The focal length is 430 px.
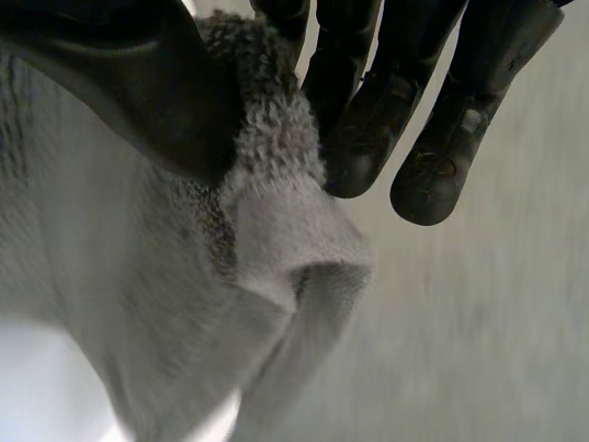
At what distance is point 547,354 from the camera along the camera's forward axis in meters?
0.610

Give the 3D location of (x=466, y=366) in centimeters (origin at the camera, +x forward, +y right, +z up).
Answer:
(64.8, 25.9, -22.0)

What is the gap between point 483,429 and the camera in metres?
0.676

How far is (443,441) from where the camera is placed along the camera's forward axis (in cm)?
70.4

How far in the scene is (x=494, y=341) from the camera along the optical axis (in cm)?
62.4

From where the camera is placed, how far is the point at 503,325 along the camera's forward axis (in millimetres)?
612

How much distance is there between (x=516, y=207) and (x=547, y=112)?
12.1 cm

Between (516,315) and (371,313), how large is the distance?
0.201 metres

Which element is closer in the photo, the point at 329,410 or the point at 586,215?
the point at 586,215

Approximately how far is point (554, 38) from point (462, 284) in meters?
0.323

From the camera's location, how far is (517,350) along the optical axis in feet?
2.031

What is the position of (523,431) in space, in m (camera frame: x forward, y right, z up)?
(0.659, 0.352, -0.324)

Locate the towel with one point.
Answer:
(271, 187)

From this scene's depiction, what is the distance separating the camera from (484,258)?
0.588 meters

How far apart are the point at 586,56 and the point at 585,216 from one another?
0.622 feet

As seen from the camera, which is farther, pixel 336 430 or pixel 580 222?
pixel 336 430

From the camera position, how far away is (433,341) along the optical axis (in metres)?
0.648
